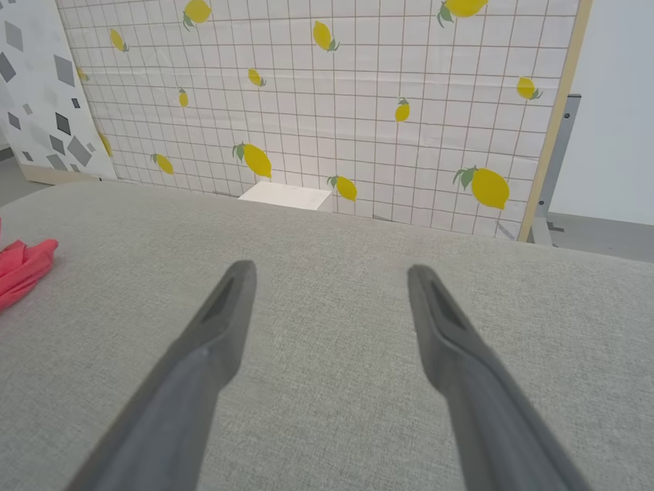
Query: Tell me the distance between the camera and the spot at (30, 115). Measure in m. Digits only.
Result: 1.29
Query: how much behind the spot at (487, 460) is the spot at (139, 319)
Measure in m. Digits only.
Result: 0.23
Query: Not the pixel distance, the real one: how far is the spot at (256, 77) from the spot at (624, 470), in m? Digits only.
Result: 0.94
